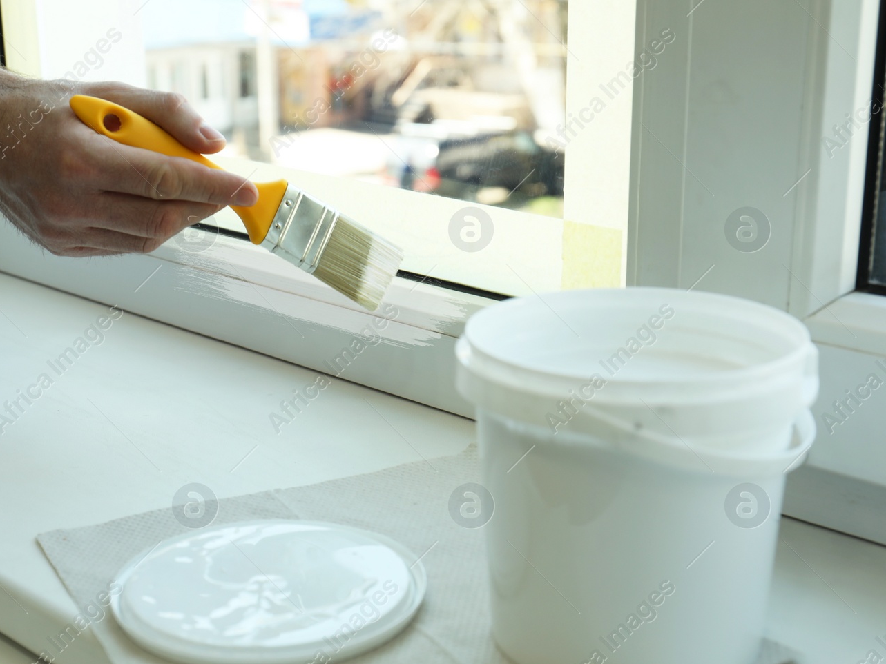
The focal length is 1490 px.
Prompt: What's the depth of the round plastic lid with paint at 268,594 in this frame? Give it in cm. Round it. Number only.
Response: 81

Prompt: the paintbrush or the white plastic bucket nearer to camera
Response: white plastic bucket

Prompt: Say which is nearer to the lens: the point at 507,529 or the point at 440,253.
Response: point at 507,529

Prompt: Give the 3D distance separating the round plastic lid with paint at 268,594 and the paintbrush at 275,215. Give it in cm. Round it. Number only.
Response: 26

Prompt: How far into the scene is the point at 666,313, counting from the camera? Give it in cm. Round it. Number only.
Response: 77

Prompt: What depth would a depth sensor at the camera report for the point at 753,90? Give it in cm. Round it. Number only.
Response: 84

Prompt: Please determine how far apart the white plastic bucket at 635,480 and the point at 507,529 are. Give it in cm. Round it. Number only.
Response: 7

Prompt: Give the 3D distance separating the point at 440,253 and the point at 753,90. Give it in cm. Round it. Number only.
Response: 31

